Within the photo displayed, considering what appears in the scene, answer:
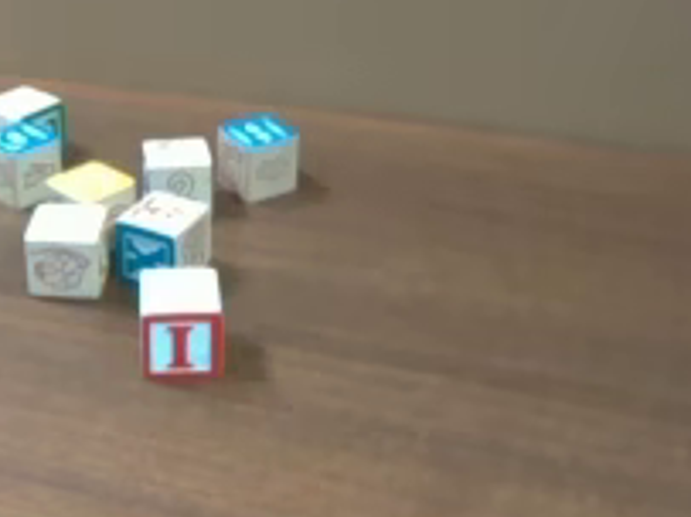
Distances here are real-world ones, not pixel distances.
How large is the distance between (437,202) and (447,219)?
1.6 centimetres

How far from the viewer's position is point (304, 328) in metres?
0.447

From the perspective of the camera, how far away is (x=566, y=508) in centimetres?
37.0

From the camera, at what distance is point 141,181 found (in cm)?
55.2

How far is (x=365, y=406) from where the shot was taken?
1.340 feet

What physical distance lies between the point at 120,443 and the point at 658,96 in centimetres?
36.4

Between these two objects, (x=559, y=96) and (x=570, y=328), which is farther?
(x=559, y=96)

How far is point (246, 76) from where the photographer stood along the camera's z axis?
0.642m

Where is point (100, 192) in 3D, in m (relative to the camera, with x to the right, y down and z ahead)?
(-0.108, -0.029, 0.475)

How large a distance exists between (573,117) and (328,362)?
0.259 m

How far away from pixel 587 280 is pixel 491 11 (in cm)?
17.8

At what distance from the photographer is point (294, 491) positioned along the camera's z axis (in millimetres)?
367

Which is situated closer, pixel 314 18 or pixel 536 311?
pixel 536 311

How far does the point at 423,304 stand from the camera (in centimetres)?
46.8

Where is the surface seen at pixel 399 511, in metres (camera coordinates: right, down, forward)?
(0.016, 0.080, 0.363)

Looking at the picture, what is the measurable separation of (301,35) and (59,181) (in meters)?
0.200

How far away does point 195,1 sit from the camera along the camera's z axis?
62.3cm

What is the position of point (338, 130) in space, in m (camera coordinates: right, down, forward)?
(-0.005, -0.071, 0.613)

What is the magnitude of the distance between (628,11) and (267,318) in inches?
10.58

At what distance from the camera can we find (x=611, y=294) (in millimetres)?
485
